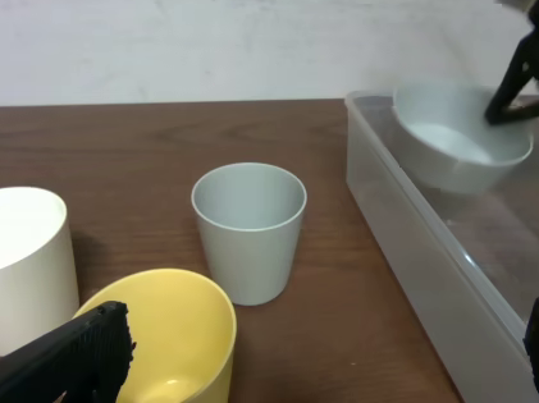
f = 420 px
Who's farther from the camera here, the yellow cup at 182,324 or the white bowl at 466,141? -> It's the white bowl.
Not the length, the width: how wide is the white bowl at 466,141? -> 0.122 m or so.
